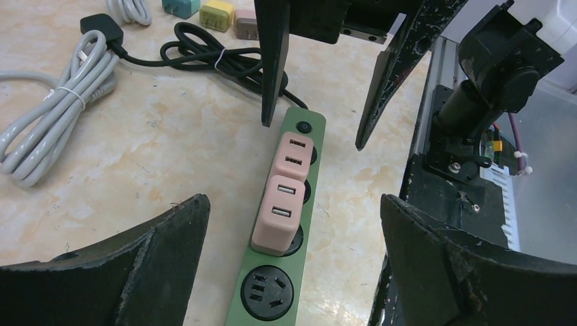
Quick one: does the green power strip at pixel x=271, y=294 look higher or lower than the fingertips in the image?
lower
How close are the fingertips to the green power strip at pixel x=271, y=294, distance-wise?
3.4 inches
